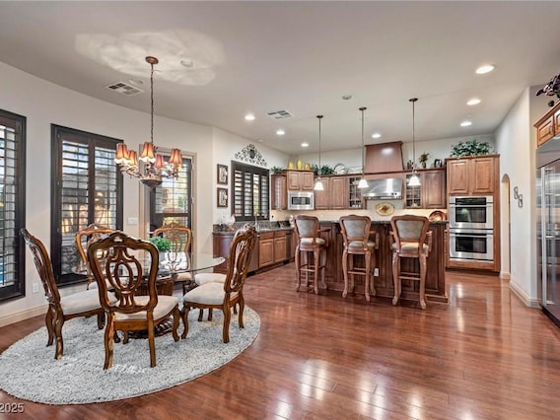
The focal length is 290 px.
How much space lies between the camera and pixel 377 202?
7402 millimetres

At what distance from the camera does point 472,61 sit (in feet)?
10.4

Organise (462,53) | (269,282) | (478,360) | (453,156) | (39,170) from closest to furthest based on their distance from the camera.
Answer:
(478,360) < (462,53) < (39,170) < (269,282) < (453,156)

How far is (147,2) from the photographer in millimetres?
2306

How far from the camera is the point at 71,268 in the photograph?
395cm

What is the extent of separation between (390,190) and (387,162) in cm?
73

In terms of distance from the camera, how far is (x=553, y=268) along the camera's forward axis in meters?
3.11

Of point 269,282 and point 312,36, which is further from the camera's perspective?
point 269,282

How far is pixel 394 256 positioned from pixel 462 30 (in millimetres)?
2658

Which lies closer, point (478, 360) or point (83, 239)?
point (478, 360)

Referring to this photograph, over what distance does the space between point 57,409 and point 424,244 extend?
4.12m

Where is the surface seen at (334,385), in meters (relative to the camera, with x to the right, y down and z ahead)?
(0.40, 1.28, 2.08)

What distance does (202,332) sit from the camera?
298 cm

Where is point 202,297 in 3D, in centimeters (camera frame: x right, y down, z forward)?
(-76, 86, 284)

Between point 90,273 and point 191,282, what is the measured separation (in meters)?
1.19

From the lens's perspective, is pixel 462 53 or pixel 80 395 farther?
pixel 462 53

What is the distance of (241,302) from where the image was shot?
3.02m

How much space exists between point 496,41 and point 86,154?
16.9ft

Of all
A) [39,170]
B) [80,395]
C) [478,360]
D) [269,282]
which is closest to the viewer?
[80,395]

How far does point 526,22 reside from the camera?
2.50 metres

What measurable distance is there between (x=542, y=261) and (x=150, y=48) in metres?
5.05

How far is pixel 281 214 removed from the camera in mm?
8008

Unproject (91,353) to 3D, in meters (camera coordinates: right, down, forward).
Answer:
(-1.67, 1.27, 2.56)
